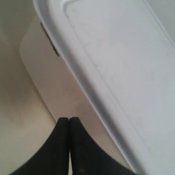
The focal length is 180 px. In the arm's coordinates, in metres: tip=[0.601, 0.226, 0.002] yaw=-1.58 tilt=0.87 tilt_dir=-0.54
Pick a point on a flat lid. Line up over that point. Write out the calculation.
Flat lid: pixel (115, 54)
Going straight down, the gripper lands at: (48, 133)
Gap right in the image ~ 0.020 m
Gap up in the image ~ 0.050 m
Image right, in the arm's axes = (cos(yaw), sin(yaw)) = (cos(-1.58), sin(-1.58)) = (-0.009, -1.000)
Image up, in the arm's axes = (-sin(yaw), cos(yaw)) = (1.000, -0.009)
Move = gap right * image right + gap up * image up = 0.020 * (-0.009, -1.000) + 0.050 * (1.000, -0.009) = (0.050, -0.020) m
Target = tip + move = (0.601, 0.226) + (0.050, -0.020) = (0.651, 0.206) m
Length of the move = sqrt(0.050**2 + (-0.020)**2) = 0.054 m
Lined up before moving (within 0.02 m)? 0.054 >= 0.02, so no
